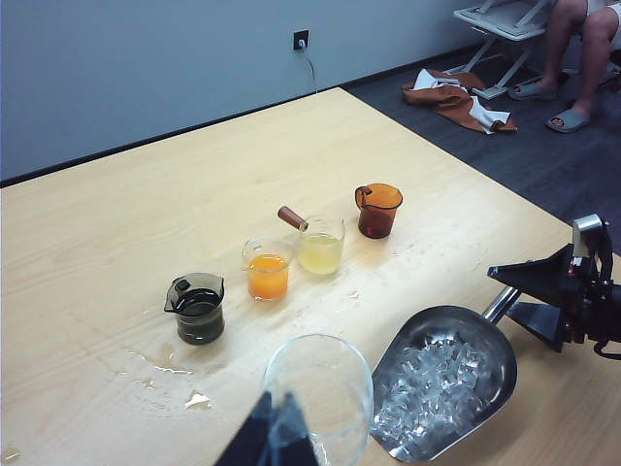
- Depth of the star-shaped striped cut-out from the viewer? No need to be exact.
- Not in frame.
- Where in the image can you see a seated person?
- column 586, row 58
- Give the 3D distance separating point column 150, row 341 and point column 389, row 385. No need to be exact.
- 0.3 m.
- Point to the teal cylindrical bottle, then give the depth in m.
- Not in this picture.
